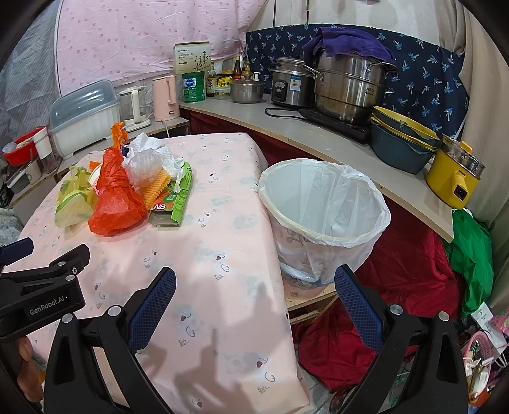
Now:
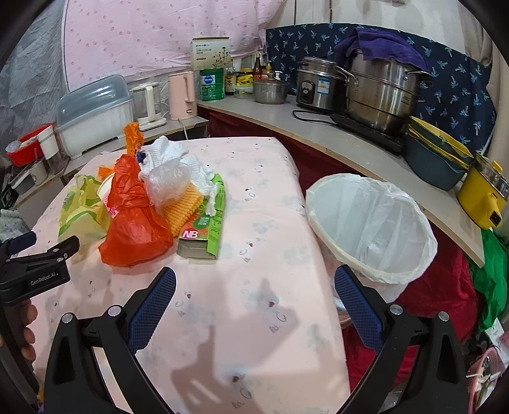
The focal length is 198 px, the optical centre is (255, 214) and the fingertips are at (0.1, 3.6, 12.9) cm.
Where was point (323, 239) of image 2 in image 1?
[270, 209]
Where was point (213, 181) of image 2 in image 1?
[182, 167]
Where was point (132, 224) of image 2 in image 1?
[114, 198]
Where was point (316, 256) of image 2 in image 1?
[262, 222]
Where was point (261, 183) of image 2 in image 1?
[224, 169]
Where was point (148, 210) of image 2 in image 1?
[128, 189]
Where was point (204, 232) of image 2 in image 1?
[170, 205]
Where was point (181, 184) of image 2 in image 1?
[153, 167]
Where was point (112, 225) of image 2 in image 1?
[99, 200]
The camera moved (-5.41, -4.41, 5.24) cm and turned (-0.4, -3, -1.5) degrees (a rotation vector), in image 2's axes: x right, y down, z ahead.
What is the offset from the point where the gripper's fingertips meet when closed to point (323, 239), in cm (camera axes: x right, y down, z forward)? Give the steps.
Same point in image 1: (270, 209)
Lens distortion: too large to triangulate
Depth by eye ~ 25.6 cm
Right of the camera ~ 9.2 cm
Down from the camera ~ 3.5 cm
Offset = (right, down, depth) - fingertips = (9.2, 3.5, 25.6) - (0.1, 3.6, 12.9) = (9.1, -0.1, 12.7) cm
Between the fingers? no
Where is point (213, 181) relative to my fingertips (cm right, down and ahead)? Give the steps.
Same point in image 1: (182, 167)
Lens distortion: too large to triangulate
Depth by eye ~ 33.3 cm
Right of the camera ~ -7.3 cm
Down from the camera ~ -5.6 cm
Offset = (right, down, depth) - fingertips = (-7.3, -5.6, 33.3) - (0.1, 3.6, 12.9) = (-7.4, -9.2, 20.4) cm
Between the fingers? no
